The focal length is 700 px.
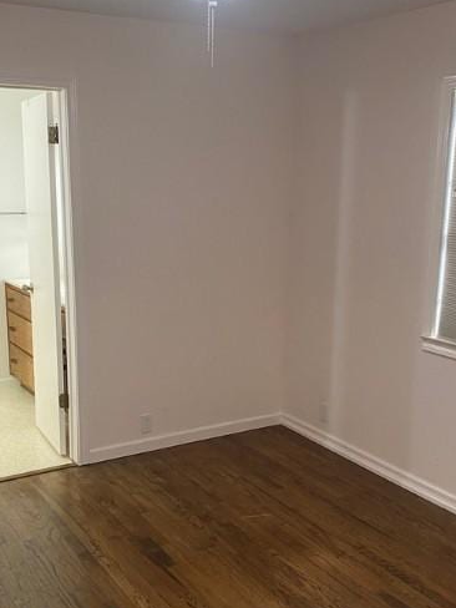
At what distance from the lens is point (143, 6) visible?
11.3 feet

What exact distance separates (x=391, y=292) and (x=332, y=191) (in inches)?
29.3

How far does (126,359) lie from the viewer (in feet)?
13.3

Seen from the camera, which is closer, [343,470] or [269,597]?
[269,597]

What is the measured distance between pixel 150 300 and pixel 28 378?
1.74m

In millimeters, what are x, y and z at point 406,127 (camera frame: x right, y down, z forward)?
(913, -900, 3637)

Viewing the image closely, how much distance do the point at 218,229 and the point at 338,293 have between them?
816 millimetres

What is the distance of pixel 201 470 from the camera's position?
3.98 metres

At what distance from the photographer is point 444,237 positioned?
11.4 ft

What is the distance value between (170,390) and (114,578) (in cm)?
151

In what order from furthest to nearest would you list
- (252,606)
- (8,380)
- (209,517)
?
(8,380) > (209,517) > (252,606)

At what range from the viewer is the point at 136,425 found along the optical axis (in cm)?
416

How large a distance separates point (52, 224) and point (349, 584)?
8.03 feet

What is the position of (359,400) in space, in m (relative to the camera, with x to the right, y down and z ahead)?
(0.77, 0.57, 4.09)

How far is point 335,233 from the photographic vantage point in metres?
4.17

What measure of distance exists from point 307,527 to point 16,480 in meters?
1.63

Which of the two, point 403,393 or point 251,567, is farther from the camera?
point 403,393

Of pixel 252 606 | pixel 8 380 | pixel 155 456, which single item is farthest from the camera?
pixel 8 380

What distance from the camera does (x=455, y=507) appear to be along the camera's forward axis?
3503 mm

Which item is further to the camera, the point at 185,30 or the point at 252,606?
the point at 185,30

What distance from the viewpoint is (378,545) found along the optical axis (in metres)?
3.20

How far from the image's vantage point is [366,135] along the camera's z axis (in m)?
3.89

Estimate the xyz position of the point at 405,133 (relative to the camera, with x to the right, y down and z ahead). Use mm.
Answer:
(909, -870, 3646)
